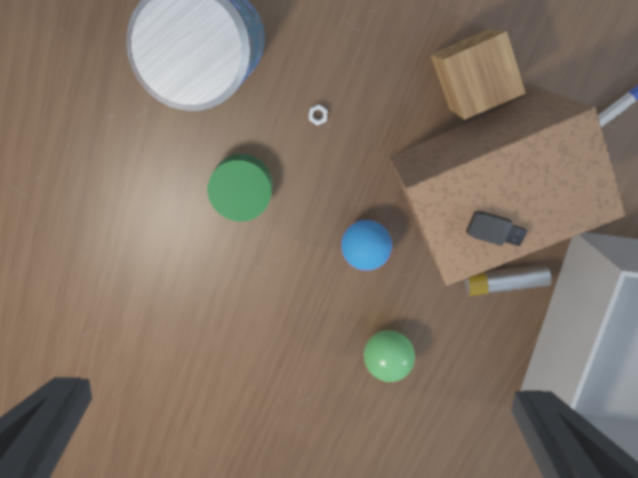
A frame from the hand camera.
Aligning with the block at (478, 73). Lateral correction? Vertical correction?
Answer:
Right 11.3 centimeters, up 2.1 centimeters
In a straight line, how far is the USB stick from the fingertips?
Answer:
Approx. 29.3 centimeters
How should I move, left or right, to get my gripper in line with the spot at pixel (244, 63)?
Answer:
Left
what's the side-to-side gap from the fingers to the ball at (367, 245)
Answer:
Right 4.5 centimeters
How far ahead, along the approach direction, is the block at (478, 73) from the gripper fingers?
Answer:
Approx. 30.6 centimeters
